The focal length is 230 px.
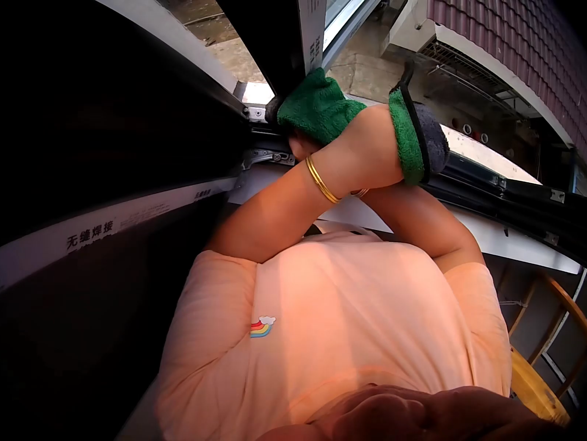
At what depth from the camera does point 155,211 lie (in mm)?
185

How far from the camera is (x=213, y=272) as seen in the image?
0.785ft

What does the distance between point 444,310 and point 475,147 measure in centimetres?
45.7

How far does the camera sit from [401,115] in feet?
0.592

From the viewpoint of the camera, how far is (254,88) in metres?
0.430

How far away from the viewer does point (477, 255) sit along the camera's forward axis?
9.55 inches

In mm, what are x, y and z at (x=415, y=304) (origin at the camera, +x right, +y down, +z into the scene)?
(128, 86, 197)

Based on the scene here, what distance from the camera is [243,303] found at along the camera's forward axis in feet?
0.717

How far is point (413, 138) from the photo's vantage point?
6.88 inches

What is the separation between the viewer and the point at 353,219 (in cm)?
47.0

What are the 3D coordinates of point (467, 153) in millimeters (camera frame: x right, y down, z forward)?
(420, -162, 404)

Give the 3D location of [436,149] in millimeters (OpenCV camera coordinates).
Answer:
(145, -72, 186)

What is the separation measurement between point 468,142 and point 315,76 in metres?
0.436

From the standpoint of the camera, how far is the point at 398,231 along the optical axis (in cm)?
30.5
